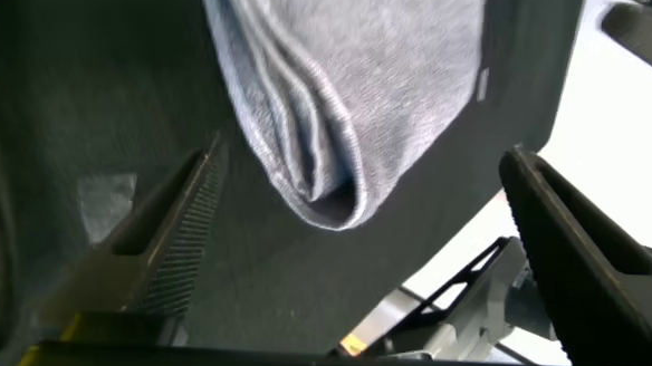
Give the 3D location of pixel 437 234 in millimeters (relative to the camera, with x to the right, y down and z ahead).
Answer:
(116, 54, 380)

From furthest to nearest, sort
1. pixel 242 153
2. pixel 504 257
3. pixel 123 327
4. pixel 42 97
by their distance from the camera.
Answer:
pixel 504 257 → pixel 242 153 → pixel 42 97 → pixel 123 327

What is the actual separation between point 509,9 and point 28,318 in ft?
1.31

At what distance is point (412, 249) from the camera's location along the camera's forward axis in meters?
0.35

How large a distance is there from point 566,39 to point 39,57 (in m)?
0.56

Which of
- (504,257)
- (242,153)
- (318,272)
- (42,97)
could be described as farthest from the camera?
(504,257)

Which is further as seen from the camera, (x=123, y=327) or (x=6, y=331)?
(x=6, y=331)

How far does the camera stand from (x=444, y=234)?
39.6cm

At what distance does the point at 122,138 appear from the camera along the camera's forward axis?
0.440 feet

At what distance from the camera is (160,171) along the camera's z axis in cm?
14.9

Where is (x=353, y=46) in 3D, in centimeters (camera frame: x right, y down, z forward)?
(1.4, -7.3, 19.2)

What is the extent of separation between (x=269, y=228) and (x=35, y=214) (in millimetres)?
108

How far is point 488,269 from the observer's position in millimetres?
509

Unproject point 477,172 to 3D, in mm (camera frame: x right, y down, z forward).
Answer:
(166, -12, 398)

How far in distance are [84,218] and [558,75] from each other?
57.4cm

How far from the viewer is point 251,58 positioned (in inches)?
5.94

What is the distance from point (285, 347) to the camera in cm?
25.2

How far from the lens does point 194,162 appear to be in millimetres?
107

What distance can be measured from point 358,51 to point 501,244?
0.46 m

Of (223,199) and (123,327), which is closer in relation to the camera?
(123,327)

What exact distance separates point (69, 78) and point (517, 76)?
1.342 feet

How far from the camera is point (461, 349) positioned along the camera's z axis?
471 millimetres

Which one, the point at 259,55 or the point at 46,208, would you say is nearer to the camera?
the point at 46,208
